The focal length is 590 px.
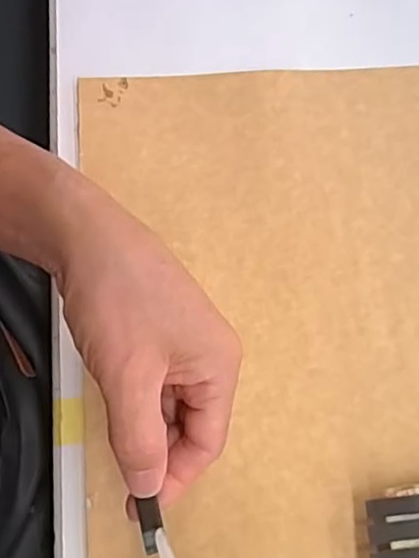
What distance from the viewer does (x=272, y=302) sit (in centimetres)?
35.0

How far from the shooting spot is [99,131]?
1.196ft

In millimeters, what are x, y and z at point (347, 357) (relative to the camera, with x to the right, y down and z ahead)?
(81, 45, 344)

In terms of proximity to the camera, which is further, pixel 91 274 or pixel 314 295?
pixel 314 295

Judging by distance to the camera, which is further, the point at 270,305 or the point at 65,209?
the point at 270,305

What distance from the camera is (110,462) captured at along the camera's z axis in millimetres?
335

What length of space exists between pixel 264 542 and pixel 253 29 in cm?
33.2

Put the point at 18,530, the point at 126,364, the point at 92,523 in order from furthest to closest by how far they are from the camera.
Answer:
1. the point at 18,530
2. the point at 92,523
3. the point at 126,364

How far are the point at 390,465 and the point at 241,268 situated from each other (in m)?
0.139

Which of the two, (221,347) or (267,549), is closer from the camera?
(221,347)

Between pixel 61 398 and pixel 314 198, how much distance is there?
185 millimetres

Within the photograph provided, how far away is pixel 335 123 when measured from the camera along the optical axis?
0.363 m

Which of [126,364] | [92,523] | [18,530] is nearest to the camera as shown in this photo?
[126,364]

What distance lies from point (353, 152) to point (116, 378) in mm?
213

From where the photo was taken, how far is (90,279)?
238 millimetres

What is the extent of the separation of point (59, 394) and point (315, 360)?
0.473 feet

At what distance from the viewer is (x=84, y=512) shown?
33.0 centimetres

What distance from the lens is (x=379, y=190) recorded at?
35.8cm

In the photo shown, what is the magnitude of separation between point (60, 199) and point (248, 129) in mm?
151

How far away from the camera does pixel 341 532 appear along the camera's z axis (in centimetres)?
33.2

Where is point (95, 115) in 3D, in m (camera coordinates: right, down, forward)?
(-0.069, -0.101, 0.364)

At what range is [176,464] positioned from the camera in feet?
0.866

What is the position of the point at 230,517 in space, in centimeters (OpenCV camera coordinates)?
(1.3, 12.7, 33.2)
